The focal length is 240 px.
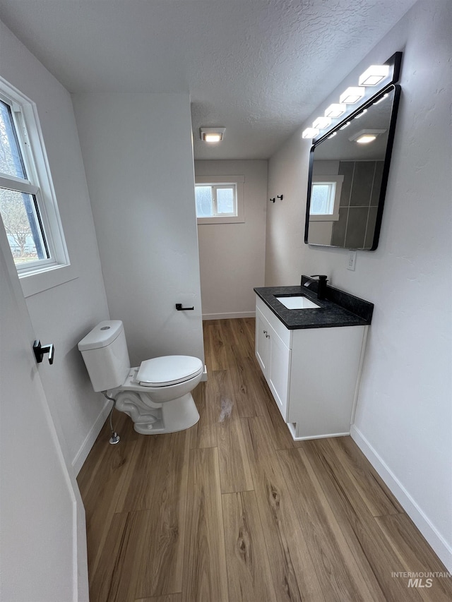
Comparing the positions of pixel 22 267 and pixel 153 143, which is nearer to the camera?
pixel 22 267

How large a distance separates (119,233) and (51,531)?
168 cm

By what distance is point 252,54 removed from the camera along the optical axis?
1.30 metres

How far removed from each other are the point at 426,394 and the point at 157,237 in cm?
190

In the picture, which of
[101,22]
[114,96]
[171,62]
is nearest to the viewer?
[101,22]

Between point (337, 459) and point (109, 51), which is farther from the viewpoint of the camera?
point (337, 459)

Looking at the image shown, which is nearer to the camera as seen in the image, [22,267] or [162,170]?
[22,267]

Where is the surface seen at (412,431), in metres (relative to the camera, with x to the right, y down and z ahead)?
(0.91, 0.64, 1.17)

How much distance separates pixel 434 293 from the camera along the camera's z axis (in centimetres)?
102

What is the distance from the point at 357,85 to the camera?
136cm

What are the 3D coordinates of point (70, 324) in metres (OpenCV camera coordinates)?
(-0.96, 0.14, 1.47)

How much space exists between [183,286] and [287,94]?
5.21 feet

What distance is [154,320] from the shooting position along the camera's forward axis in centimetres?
207

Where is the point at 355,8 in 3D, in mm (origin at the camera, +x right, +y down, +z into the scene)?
(568, -1285, 1045)

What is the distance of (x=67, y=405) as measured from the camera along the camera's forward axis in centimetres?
140

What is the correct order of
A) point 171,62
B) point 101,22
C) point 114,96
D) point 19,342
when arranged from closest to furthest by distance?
point 19,342
point 101,22
point 171,62
point 114,96

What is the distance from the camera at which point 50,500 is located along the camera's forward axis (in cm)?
82

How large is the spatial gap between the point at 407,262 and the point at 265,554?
4.92 ft

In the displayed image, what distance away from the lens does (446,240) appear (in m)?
0.96

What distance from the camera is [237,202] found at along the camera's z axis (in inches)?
132

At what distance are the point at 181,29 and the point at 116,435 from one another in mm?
2368

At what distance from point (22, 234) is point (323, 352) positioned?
183 cm

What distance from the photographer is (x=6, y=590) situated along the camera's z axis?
0.52 metres
